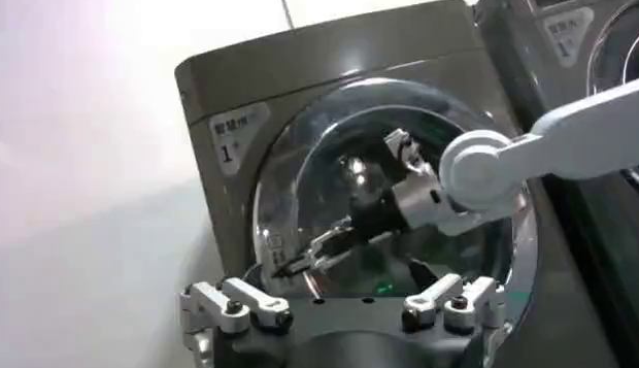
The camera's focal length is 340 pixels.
- distance camera point column 483, row 60
- 769 mm
- Give the depth of the door at column 333, row 175 relative to the camera.
- 680 mm
- Is point column 250, row 141 out past 460 mm from the camera?
- yes
- What distance is there between point column 250, row 141 and the door at column 333, row 175?
- 173 mm
- What's the distance to point column 275, row 82 from the camera position?
- 677 mm
